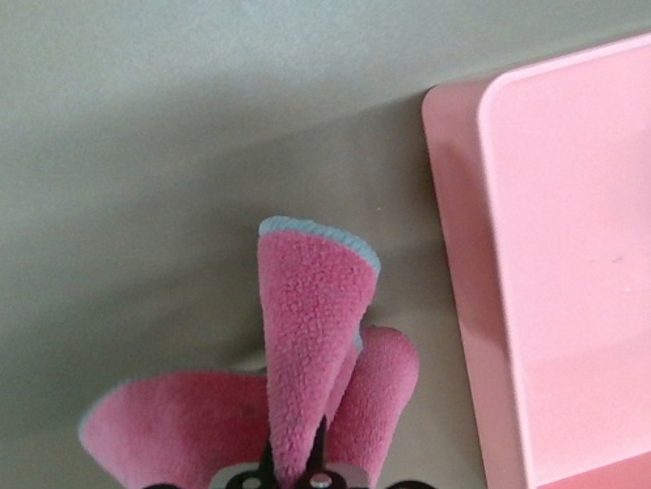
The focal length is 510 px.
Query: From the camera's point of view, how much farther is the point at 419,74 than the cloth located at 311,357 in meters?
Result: 0.123
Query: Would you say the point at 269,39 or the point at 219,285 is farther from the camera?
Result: point at 219,285
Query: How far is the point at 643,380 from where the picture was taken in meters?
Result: 0.353
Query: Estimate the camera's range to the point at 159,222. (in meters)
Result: 0.277
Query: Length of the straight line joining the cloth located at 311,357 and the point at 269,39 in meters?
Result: 0.175
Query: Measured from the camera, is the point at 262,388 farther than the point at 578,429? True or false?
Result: false
